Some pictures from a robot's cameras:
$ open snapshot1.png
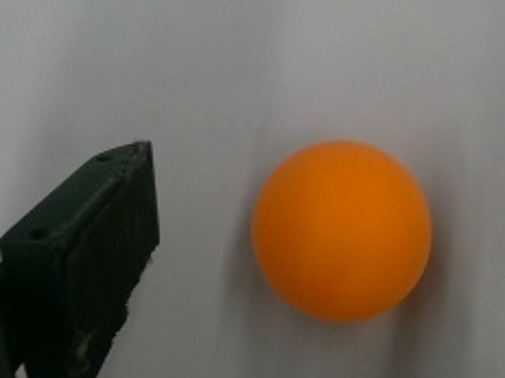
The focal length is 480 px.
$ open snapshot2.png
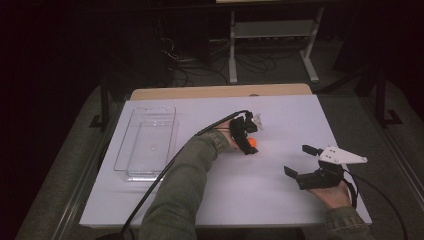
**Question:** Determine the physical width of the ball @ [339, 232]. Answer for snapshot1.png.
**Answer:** ~3.9 cm

